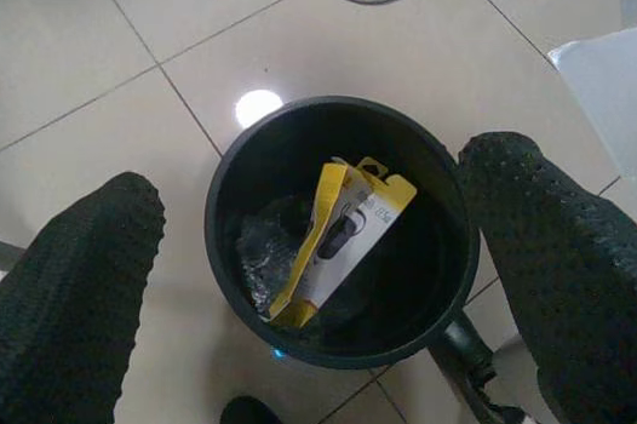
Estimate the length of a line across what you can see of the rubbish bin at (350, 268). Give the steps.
Actual size ≈ 25.0 cm
Edges: (295, 103), (383, 364)
Size in the image = sqrt((383 - 295)^2 + (364 - 103)^2) = 275 px
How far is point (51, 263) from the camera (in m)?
0.07
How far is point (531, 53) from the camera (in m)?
0.86
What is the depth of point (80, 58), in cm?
79.7
